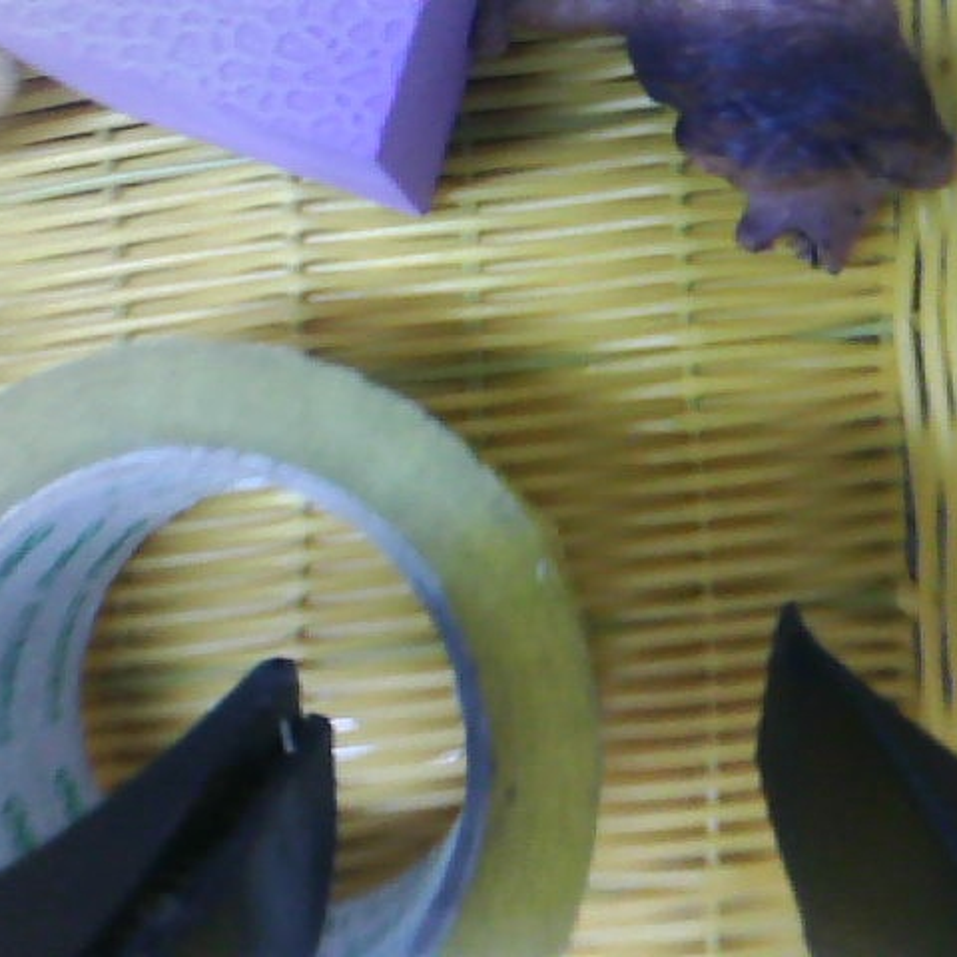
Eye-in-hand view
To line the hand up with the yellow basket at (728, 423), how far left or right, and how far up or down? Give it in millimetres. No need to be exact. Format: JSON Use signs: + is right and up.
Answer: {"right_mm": 34, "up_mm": 14}
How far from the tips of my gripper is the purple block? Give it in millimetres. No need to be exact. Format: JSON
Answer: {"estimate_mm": 81}
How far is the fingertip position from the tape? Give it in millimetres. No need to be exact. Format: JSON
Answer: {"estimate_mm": 77}
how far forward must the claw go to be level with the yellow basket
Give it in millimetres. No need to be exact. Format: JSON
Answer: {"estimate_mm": 71}
